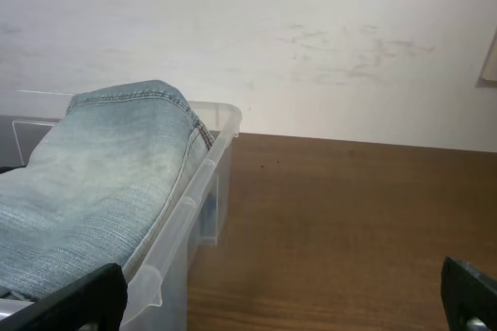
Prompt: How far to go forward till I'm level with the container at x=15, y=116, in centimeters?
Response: About 29.2 centimeters along the axis.

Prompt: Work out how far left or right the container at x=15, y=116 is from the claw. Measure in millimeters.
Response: 318 millimeters to the left, approximately.

